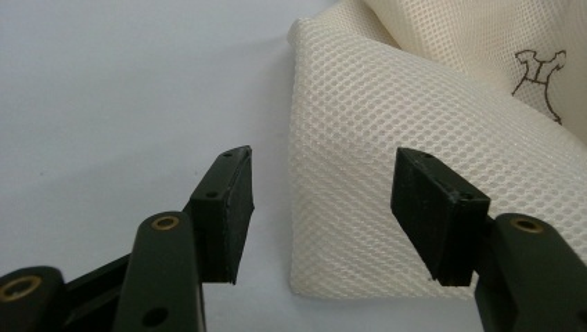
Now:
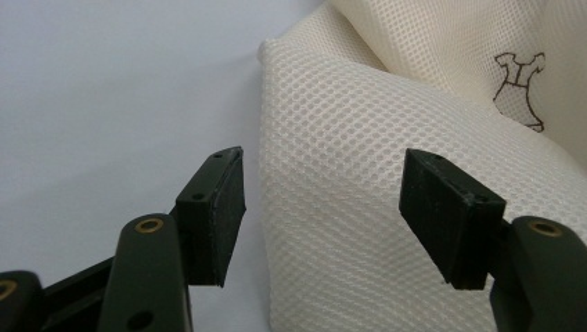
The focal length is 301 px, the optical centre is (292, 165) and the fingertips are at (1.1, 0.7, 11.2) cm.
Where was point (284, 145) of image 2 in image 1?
[314, 123]
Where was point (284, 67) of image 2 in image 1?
[316, 46]
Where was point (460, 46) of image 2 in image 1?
[481, 40]
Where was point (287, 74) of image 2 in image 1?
[318, 52]
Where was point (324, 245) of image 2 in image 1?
[345, 219]
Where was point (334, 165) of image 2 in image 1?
[356, 147]
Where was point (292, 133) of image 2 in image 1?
[323, 112]
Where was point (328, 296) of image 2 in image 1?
[347, 257]
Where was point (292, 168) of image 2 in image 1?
[322, 144]
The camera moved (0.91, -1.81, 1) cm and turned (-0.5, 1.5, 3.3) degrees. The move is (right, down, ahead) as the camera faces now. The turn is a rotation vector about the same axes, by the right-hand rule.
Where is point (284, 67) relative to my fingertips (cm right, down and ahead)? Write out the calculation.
Same point in image 1: (316, 46)
Lens distortion: small
With the camera's turn undone = (316, 46) rotated by (0.5, -1.5, -3.3) degrees = (301, 42)
Disparity in y = 42 - 67 = -25 px
Pixels from centre = 42 - 165 = -123 px
Depth = (focal length · move down - pixels from centre · move ahead) / disparity = (301 · (-1.81) - (-123) · 1) / (-25) = (-544.81 - (-123)) / (-25) = -421.81 / (-25) = 16.9 cm
Right of the camera = (x - centre x) · depth / focal length = (284 - 292) · 16.9 / 301 = -0.4 cm
Down from the camera = (y - centre y) · depth / focal length = (67 - 165) · 16.9 / 301 = -5.5 cm
From the fingertips = (right, down, depth) - fingertips = (-0.4, -5.5, 16.9) - (1.1, 0.7, 11.2) = (-1.5, -6.2, 5.7) cm
Would closing now pinch that exact spot? no
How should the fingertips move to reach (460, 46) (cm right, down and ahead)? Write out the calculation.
Same point in image 1: (481, 40)
Lens distortion: small
With the camera's turn undone = (481, 40) rotated by (0.5, -1.5, -3.3) degrees = (463, 29)
Disparity in y = 29 - 46 = -17 px
Pixels from centre = 29 - 165 = -136 px
Depth = (focal length · move down - pixels from centre · move ahead) / disparity = (301 · (-1.81) - (-136) · 1) / (-17) = (-544.81 - (-136)) / (-17) = -408.81 / (-17) = 24.0 cm
Right of the camera ≈ 13.5 cm
Down from the camera ≈ -9.7 cm
From the fingertips = (right, down, depth) - fingertips = (13.5, -9.7, 24.0) - (1.1, 0.7, 11.2) = (12.4, -10.4, 12.8) cm
Would closing now pinch that exact spot? no
